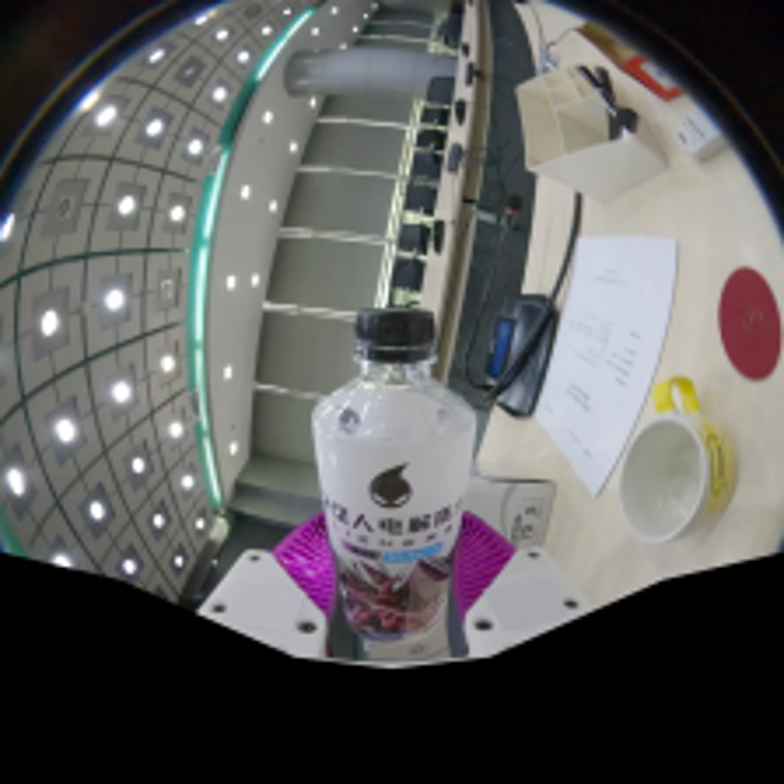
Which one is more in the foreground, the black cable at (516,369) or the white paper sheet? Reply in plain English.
Depth-wise, of the black cable at (516,369) and the white paper sheet, the nearer is the white paper sheet.
